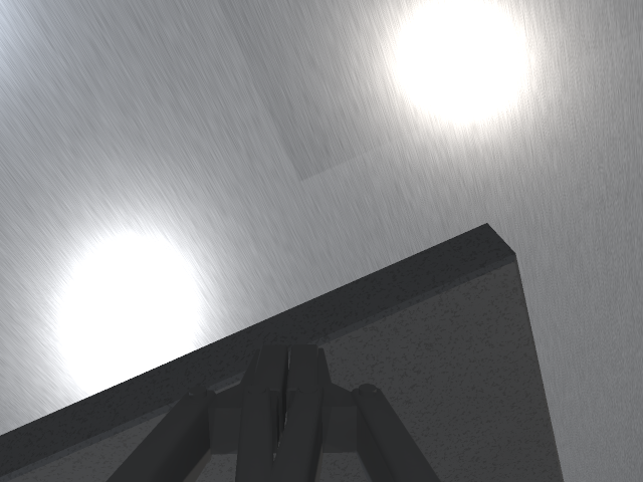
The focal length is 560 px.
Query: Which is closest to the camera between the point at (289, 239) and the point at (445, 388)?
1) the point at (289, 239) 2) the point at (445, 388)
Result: 2
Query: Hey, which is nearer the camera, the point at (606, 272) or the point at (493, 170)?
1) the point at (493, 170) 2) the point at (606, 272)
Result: 1
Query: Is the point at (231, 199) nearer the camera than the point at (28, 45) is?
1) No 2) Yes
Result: 1
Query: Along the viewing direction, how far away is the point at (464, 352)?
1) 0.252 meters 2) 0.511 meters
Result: 1
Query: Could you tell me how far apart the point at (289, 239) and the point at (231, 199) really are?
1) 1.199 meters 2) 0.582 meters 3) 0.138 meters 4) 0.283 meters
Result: 3
